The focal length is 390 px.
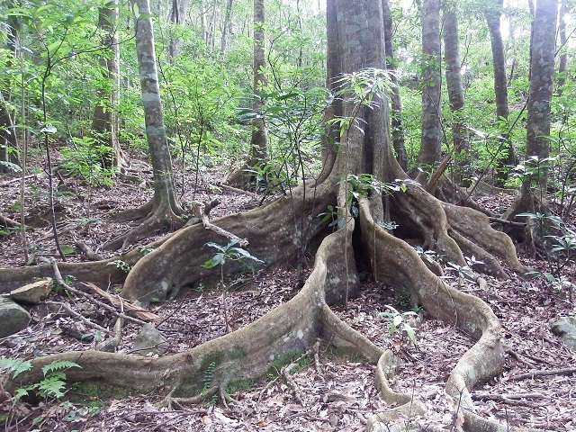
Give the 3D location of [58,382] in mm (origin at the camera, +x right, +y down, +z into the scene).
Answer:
(-1924, 1389, 3264)

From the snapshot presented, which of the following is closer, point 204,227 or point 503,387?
point 503,387

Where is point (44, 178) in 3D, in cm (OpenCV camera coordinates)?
(-626, -96, 1003)

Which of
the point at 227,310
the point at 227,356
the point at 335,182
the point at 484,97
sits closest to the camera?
the point at 227,356

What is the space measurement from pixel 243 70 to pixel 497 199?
15677mm

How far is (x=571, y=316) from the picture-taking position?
4.49 meters

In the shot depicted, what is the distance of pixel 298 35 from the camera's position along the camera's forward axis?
7988mm

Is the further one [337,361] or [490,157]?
[490,157]

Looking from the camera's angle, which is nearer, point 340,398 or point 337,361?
point 340,398

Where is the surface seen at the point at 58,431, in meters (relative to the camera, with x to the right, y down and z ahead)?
(-1.80, 1.69, 3.06)

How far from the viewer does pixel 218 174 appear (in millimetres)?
12805

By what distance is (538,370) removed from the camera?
11.5 ft

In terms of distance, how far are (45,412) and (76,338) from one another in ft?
3.65

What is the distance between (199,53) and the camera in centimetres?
1681

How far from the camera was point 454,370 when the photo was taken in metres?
3.13

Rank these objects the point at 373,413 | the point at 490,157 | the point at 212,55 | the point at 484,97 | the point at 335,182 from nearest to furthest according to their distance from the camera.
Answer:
the point at 373,413, the point at 335,182, the point at 490,157, the point at 484,97, the point at 212,55

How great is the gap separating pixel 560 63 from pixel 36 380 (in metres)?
24.5

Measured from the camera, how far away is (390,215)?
21.4 ft

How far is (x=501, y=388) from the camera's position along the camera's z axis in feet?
10.6

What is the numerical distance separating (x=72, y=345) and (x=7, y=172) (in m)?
8.38

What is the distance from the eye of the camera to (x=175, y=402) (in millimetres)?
3301

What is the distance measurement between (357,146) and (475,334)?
3.17m

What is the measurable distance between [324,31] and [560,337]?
21367 millimetres
